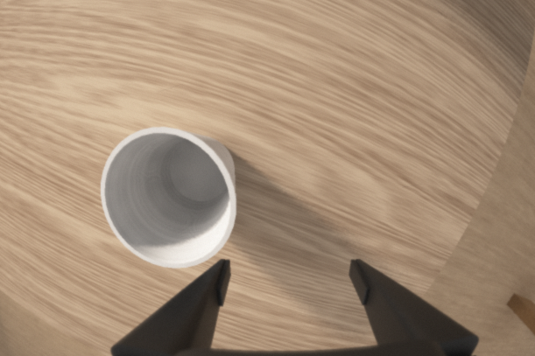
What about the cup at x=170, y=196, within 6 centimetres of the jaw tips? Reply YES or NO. NO
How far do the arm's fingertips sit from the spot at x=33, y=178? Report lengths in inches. That's about 11.3 inches.
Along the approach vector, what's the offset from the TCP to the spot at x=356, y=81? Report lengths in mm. 89 millimetres forward.
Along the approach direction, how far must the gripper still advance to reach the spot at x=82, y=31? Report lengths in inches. Approximately 3.4 inches.
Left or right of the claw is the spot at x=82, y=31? From what I can see, left.
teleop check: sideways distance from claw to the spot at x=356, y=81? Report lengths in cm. 5.6 centimetres to the right.
